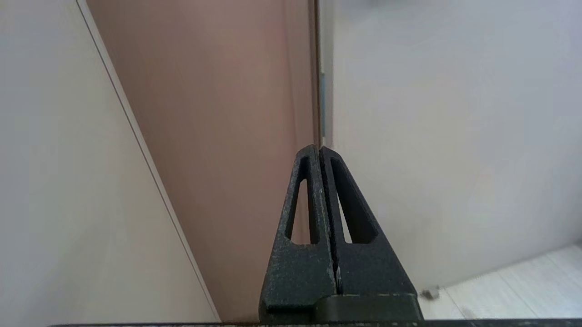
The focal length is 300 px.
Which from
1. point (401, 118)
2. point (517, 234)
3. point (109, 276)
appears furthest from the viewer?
point (517, 234)

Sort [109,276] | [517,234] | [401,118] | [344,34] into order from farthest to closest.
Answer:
1. [517,234]
2. [401,118]
3. [344,34]
4. [109,276]

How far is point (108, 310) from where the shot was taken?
28.9 centimetres

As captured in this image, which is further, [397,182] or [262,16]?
[397,182]

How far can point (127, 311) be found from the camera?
0.323 meters

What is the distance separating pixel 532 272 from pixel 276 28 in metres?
1.076

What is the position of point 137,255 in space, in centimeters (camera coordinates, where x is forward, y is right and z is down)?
(37.0, -19.7, 11.3)

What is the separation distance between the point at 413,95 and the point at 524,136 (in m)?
0.314

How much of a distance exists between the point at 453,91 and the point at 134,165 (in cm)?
52.4

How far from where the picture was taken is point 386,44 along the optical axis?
0.421m

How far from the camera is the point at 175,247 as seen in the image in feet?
1.736

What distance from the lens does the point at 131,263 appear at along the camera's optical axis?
0.351 meters

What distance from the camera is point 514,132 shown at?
23.46 inches

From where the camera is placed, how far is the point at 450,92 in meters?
0.501

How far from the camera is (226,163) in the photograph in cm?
55.0

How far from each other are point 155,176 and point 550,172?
0.878m

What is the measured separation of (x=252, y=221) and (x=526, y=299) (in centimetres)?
86.5

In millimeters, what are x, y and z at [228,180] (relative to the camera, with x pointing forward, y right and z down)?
(572, -125, 26)

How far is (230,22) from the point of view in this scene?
41.7 cm

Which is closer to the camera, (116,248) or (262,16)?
(116,248)

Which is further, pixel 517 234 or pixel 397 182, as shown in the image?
pixel 517 234

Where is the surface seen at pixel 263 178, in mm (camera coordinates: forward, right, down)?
(589, -57, 24)

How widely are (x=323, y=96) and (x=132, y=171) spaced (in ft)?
0.983
